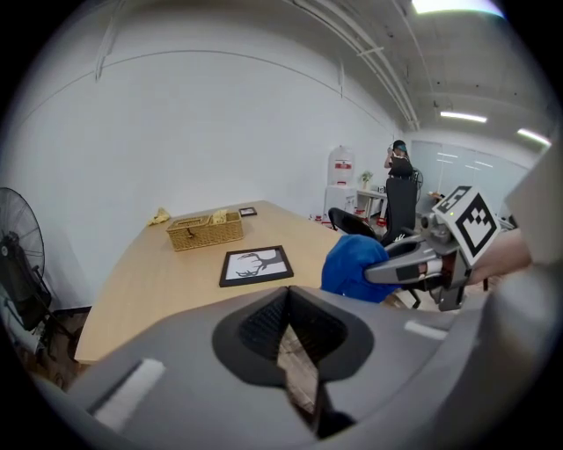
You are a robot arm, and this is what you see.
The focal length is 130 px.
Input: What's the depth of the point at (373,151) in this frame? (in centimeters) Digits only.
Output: 208.6
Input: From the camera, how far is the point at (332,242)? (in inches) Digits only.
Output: 20.0
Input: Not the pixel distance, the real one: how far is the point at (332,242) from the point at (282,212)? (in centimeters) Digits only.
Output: 45.3
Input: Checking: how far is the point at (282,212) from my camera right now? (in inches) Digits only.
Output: 34.8
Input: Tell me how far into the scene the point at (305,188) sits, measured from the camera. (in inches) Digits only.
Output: 57.8
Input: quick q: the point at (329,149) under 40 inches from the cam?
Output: No.
